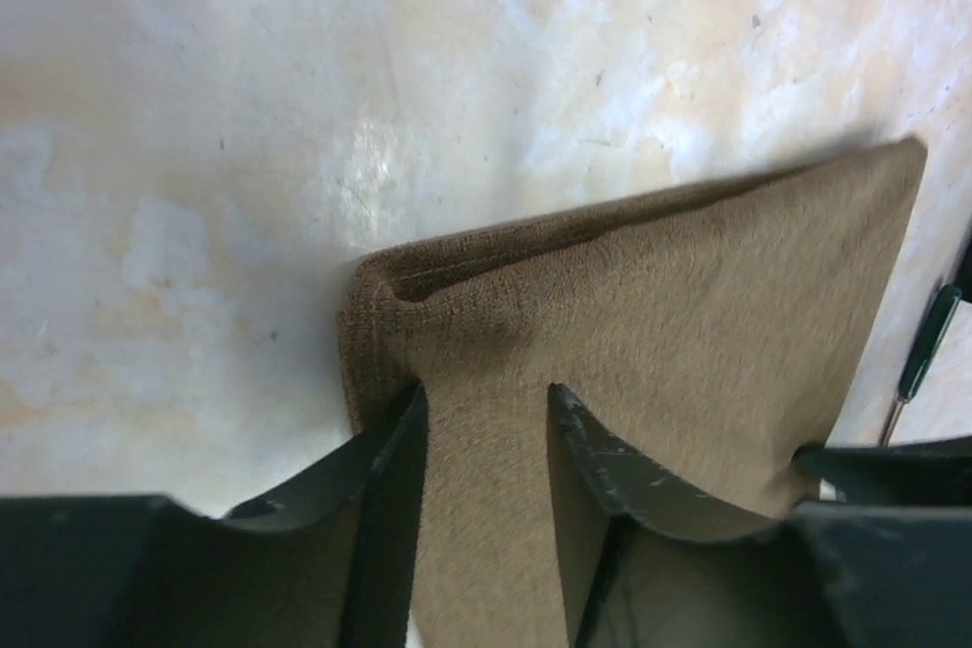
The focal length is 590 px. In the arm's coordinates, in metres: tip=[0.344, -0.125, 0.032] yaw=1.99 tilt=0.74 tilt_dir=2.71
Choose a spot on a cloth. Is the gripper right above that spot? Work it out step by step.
Cloth: pixel (682, 300)
Going straight down, the gripper lands at: (459, 378)
Offset right in the image: about 0.087 m
Offset up in the image: about 0.005 m
Image right, in the arm's axes = (cos(yaw), sin(yaw)) = (cos(1.99), sin(1.99)) = (-0.407, 0.913)
Image up, in the arm's axes = (-sin(yaw), cos(yaw)) = (-0.913, -0.407)
Move = offset right * image right + offset up * image up = 0.087 * (-0.407, 0.913) + 0.005 * (-0.913, -0.407) = (-0.040, 0.077) m
New position = tip + move = (0.344, -0.125) + (-0.040, 0.077) = (0.304, -0.048) m
Length of the move = sqrt((-0.040)^2 + 0.077^2) = 0.087 m
Lined up (within 0.02 m)? 0.087 >= 0.02, so no
